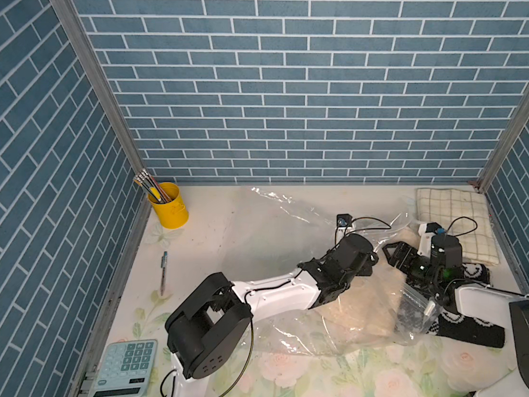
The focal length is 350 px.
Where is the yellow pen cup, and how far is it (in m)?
(173, 213), 1.053 m
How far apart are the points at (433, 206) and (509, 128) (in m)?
0.325
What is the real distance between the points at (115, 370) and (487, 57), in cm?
120.8
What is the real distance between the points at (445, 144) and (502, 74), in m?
0.256
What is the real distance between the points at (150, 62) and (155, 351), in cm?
74.2
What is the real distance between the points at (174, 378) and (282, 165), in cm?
79.6
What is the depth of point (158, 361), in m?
0.853
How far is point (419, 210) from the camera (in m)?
1.136
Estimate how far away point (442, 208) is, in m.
1.115
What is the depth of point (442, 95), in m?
1.009
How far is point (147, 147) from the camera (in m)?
1.143
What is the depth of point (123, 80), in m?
0.968
